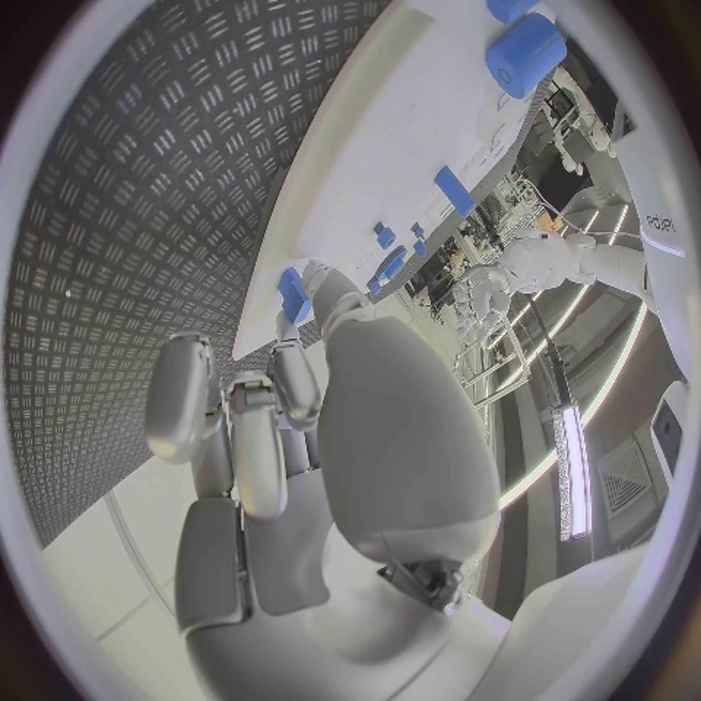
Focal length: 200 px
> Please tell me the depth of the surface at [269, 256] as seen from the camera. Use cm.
Looks like 10.3 centimeters.
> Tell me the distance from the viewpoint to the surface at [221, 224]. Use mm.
About 72 millimeters from the camera.
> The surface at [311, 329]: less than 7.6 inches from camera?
no
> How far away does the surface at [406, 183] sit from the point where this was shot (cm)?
Approximately 11.8 centimeters.
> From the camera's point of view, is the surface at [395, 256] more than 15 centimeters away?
yes
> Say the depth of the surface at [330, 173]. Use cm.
About 7.1 centimeters from the camera.
